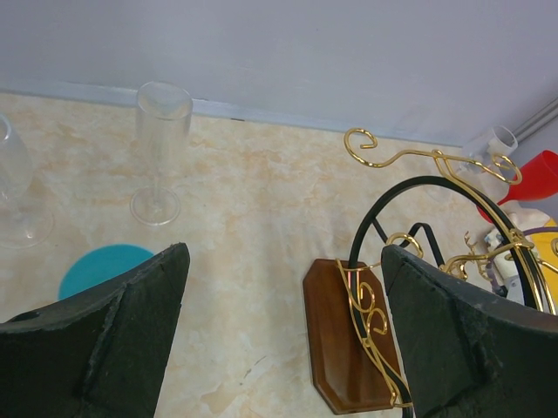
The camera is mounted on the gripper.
Operator: From the camera's viewpoint, is the spot at pixel (x=103, y=347) closer in than the spot at pixel (x=535, y=259)? Answer in JSON.
Robot: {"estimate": true}
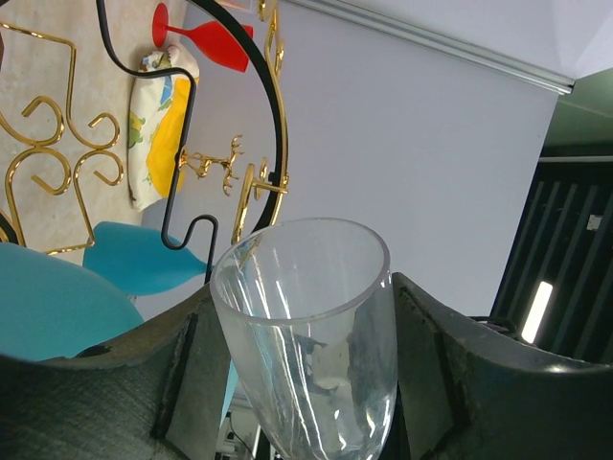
Operator: From the camera's viewpoint, is the spot at pixel (x=50, y=314) closer in than the spot at pixel (x=157, y=278)? Answer in JSON.
Robot: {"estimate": true}
